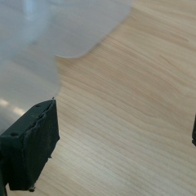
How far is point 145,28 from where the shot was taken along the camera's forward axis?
0.284m

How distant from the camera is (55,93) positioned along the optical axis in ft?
0.694

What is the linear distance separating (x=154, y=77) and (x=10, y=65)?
0.614ft

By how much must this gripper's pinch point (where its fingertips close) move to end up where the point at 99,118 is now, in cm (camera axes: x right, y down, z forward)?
(-1.5, 1.4, 8.5)

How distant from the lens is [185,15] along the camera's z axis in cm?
30.8

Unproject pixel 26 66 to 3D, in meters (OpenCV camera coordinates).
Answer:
(-0.091, -0.040, 0.234)

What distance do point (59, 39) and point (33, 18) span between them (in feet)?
0.435

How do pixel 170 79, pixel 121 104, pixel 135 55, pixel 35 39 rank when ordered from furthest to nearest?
pixel 135 55 > pixel 170 79 > pixel 121 104 > pixel 35 39

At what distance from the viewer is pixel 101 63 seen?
0.789 feet

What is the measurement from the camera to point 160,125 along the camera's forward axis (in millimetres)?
192

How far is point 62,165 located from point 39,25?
12.4 cm

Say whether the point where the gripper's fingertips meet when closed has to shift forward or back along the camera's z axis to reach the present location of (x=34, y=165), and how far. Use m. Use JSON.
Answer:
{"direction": "back", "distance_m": 0.037}

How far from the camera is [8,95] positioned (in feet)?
0.689

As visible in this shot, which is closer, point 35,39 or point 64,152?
point 35,39

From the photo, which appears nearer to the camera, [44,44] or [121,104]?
[121,104]

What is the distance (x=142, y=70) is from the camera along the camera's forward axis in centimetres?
23.5

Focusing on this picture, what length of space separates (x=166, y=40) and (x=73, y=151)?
21.4 centimetres

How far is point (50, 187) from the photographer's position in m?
0.160

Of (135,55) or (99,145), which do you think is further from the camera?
(135,55)

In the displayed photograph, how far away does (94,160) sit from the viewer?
0.172m

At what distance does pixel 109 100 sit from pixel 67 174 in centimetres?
9.1

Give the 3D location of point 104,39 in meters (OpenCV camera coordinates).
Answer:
(0.010, -0.088, 0.266)

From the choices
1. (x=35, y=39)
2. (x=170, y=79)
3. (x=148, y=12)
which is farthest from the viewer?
(x=148, y=12)

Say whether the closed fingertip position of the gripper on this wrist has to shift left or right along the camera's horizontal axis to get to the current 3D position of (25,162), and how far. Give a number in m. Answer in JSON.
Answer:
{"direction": "left", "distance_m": 0.044}

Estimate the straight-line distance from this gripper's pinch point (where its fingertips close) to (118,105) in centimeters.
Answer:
9.5

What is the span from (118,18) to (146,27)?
0.158 feet

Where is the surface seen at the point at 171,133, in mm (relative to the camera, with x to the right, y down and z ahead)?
(80, 39, 187)
